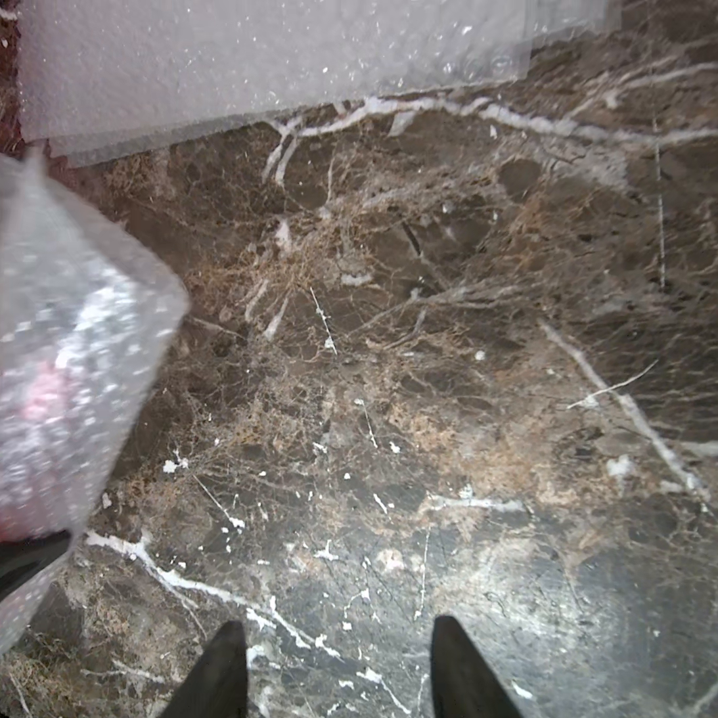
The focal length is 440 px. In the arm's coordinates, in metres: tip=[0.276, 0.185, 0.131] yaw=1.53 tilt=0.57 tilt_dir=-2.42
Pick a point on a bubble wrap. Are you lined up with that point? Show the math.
Bubble wrap: pixel (140, 74)
Spot straight below the gripper: (447, 493)
Offset right in the image ≈ -0.178 m
Offset up in the image ≈ 0.212 m
Image right, in the arm's axes = (cos(yaw), sin(yaw)) = (cos(1.53), sin(1.53)) = (0.041, 0.999)
Image up, in the arm's axes = (-sin(yaw), cos(yaw)) = (-0.999, 0.041)
Move = offset right * image right + offset up * image up = -0.178 * (0.041, 0.999) + 0.212 * (-0.999, 0.041) = (-0.219, -0.169) m
Goal = tip + move = (0.276, 0.185) + (-0.219, -0.169) = (0.057, 0.016) m
Distance to move = sqrt((-0.219)^2 + (-0.169)^2) = 0.277 m
Lined up (within 0.02 m)? 0.277 >= 0.02, so no
